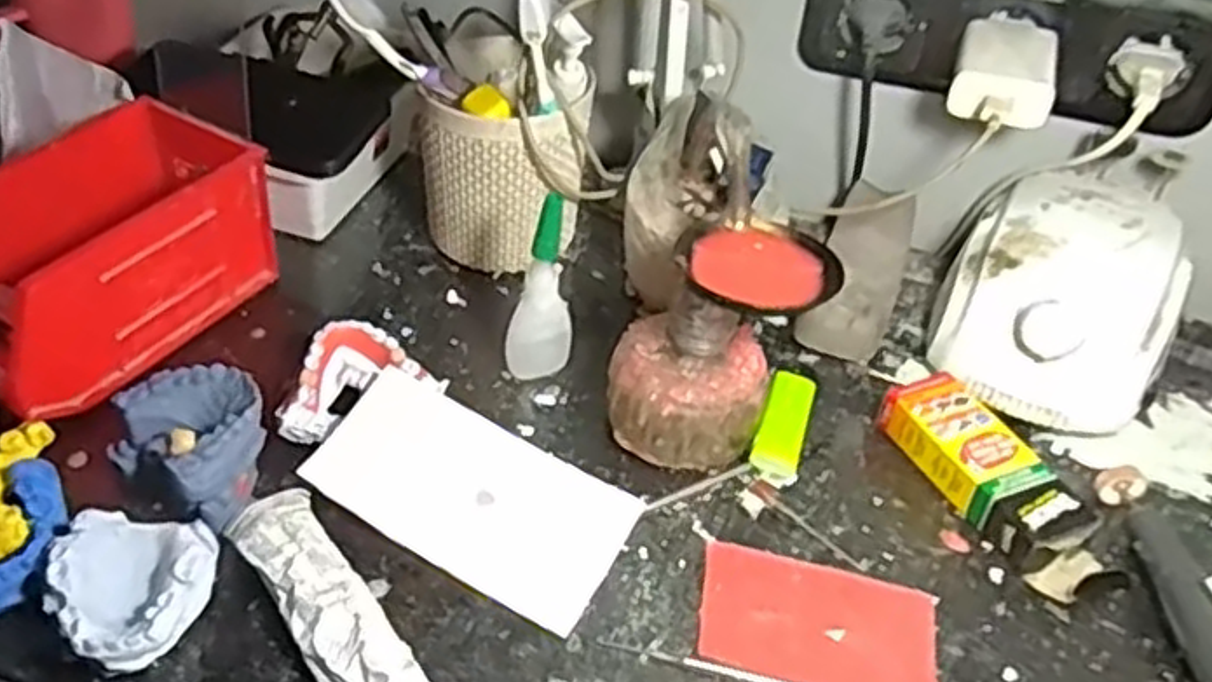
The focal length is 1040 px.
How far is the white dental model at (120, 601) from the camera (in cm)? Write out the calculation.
Opposite edges: (43, 590), (213, 590)
Actual size ≈ 7.0 cm
Size in the image = 213 - 43 = 170 px
Distance from the camera = focal length × actual size / size in the image = 1040 × 7.0 / 170 = 42.8 cm
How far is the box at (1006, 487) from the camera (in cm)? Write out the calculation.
Opposite edges: (895, 386), (1095, 578)
Actual size ≈ 13.1 cm
Size in the image = √((1095 - 895)² + (578 - 386)²) = 277 px
Distance from the camera = focal length × actual size / size in the image = 1040 × 13.1 / 277 = 49.2 cm
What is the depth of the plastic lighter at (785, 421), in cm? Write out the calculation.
Opposite edges: (794, 371), (769, 482)
Actual size ≈ 5.7 cm
Size in the image = √((794 - 769)² + (482 - 371)²) = 114 px
Distance from the camera = focal length × actual size / size in the image = 1040 × 5.7 / 114 = 52.0 cm
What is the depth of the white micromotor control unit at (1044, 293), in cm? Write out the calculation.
Opposite edges: (1067, 170), (1067, 434)
Actual size ≈ 13.8 cm
Size in the image = 434 - 170 = 264 px
Distance from the camera = focal length × actual size / size in the image = 1040 × 13.8 / 264 = 54.4 cm
